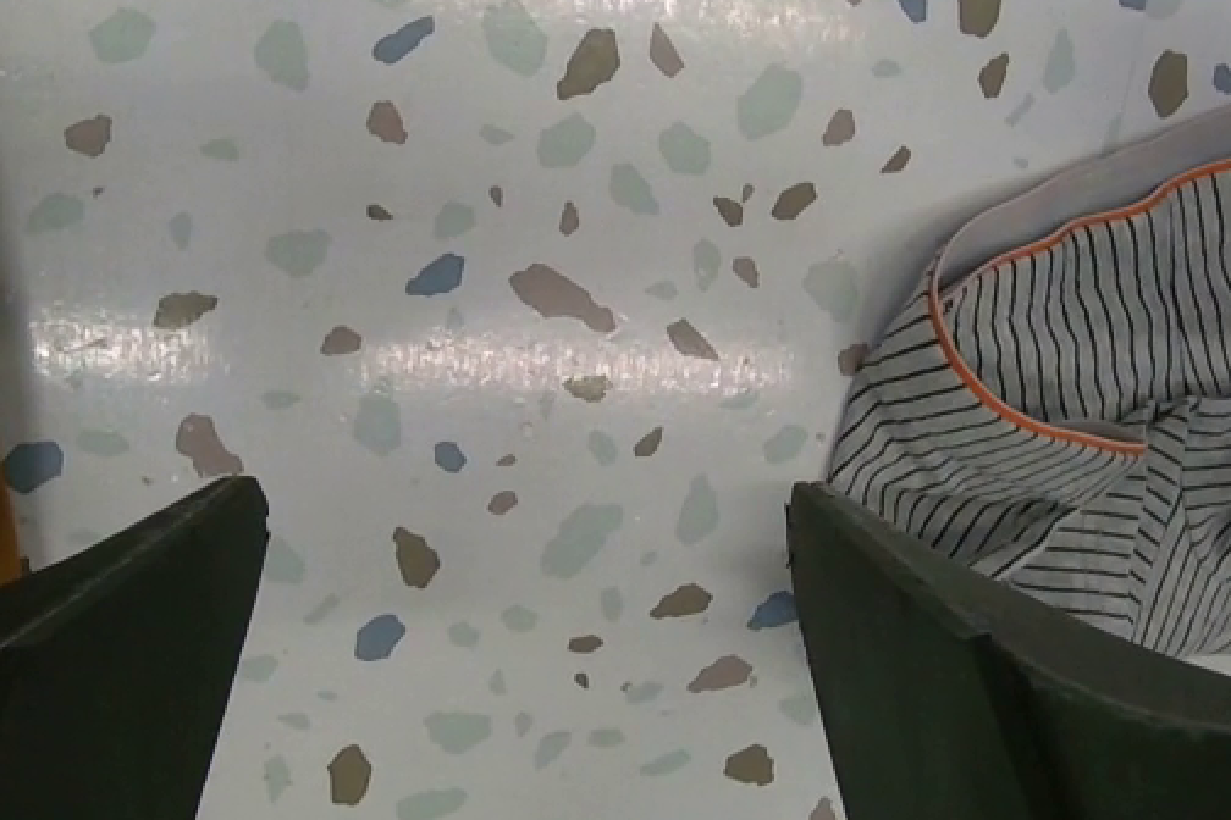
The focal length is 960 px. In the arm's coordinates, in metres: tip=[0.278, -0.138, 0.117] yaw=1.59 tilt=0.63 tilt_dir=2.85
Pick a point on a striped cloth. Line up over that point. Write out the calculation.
Striped cloth: pixel (1095, 396)
Spot straight below the gripper: (451, 341)
Gap right in the image ≈ 0.206 m
Gap up in the image ≈ -0.029 m
Image right, in the arm's axes = (cos(yaw), sin(yaw)) = (cos(1.59), sin(1.59)) = (-0.019, 1.000)
Image up, in the arm's axes = (-sin(yaw), cos(yaw)) = (-1.000, -0.019)
Move = gap right × image right + gap up × image up = 0.206 × (-0.019, 1.000) + (-0.029) × (-1.000, -0.019) = (0.025, 0.207) m
New position = tip + move = (0.278, -0.138) + (0.025, 0.207) = (0.303, 0.069) m
Distance to move = √(0.025² + 0.207²) = 0.209 m
Lined up before the move (within 0.02 m)? 0.209 ≥ 0.02, so no
